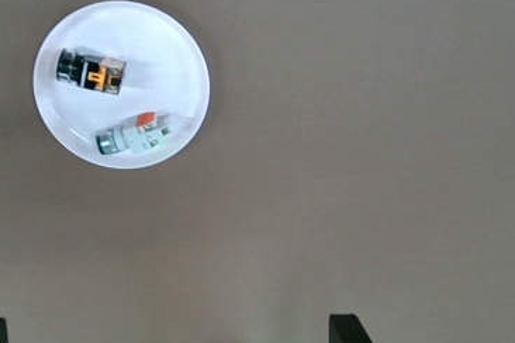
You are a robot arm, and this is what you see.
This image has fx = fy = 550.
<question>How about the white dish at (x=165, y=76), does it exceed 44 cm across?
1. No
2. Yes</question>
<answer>1</answer>
